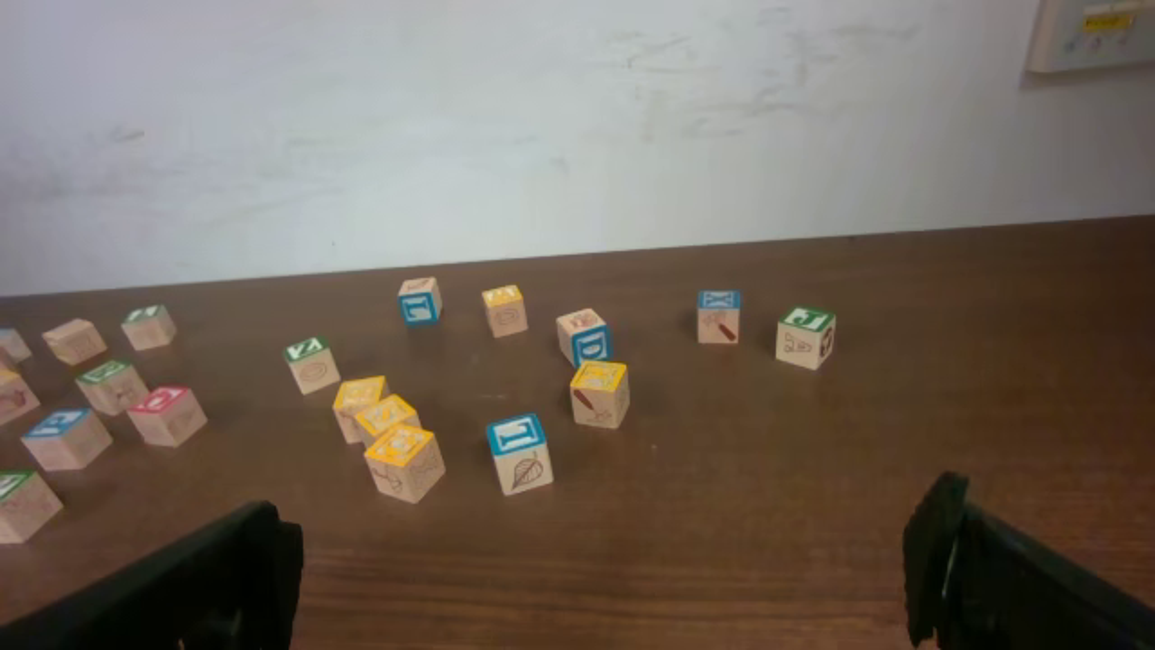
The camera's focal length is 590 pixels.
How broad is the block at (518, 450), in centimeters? approx. 2.9 centimeters
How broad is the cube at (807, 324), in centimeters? approx. 3.7 centimeters
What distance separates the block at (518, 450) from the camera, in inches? approx. 12.9 inches
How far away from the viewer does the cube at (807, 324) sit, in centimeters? approx. 41.2 centimeters
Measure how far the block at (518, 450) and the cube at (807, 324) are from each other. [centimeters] approx. 22.4 centimeters
